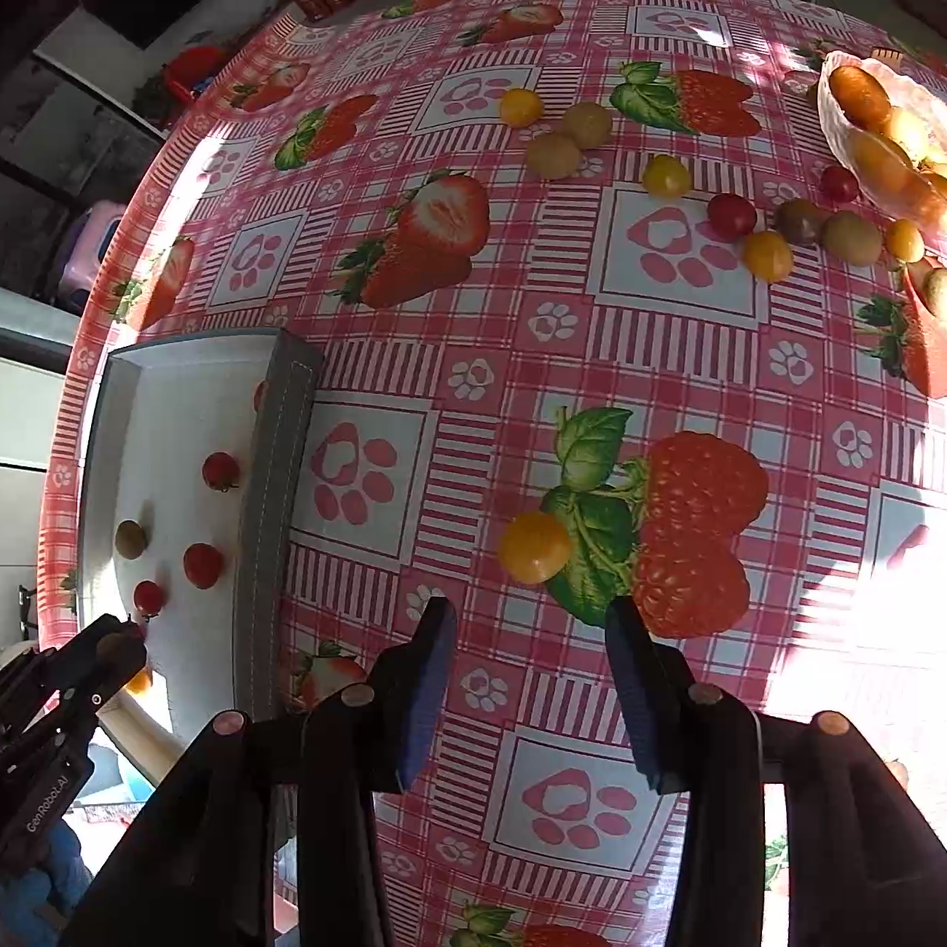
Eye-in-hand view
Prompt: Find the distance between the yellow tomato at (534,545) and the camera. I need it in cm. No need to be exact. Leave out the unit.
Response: 15

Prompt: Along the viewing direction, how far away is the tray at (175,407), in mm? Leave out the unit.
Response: 216

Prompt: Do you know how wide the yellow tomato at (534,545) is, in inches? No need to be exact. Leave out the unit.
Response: 1

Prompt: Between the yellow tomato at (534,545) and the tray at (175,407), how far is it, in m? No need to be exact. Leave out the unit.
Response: 0.25

